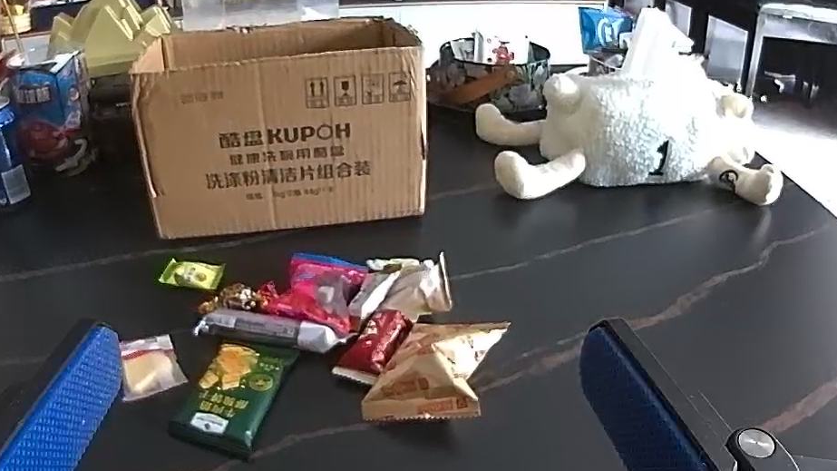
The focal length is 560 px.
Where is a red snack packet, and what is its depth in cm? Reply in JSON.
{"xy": [385, 330], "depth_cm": 33.4}
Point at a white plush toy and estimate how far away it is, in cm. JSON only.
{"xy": [647, 122], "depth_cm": 47.8}
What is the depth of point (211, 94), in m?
0.407
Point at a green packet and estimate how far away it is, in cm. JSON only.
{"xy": [224, 412], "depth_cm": 28.6}
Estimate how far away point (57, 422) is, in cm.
8.0
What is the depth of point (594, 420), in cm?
27.5
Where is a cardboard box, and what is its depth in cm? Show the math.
Location: (275, 125)
Edge pixels: (138, 139), (425, 114)
Size in the image = √((425 - 138)² + (139 - 114)²) = 288 px
Actual size ≈ 22.7 cm
Depth = focal length × actual size / size in the image = 560 × 22.7 / 288 = 44.1 cm
